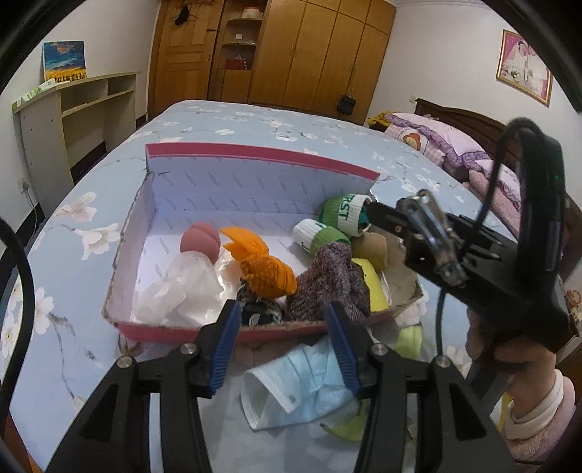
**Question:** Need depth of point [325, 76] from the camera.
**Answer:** approx. 2139 mm

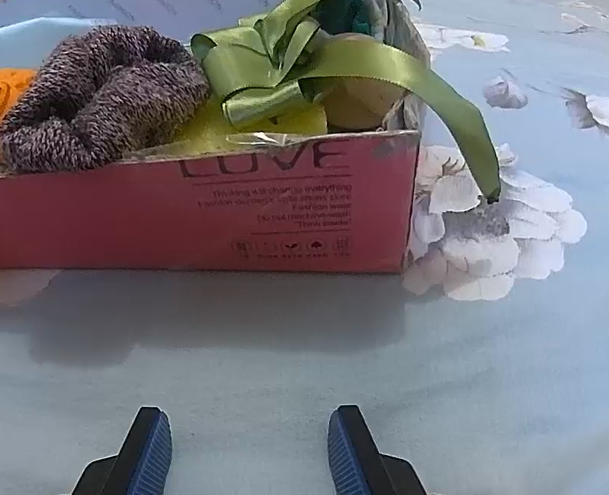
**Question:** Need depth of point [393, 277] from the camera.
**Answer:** approx. 149 mm

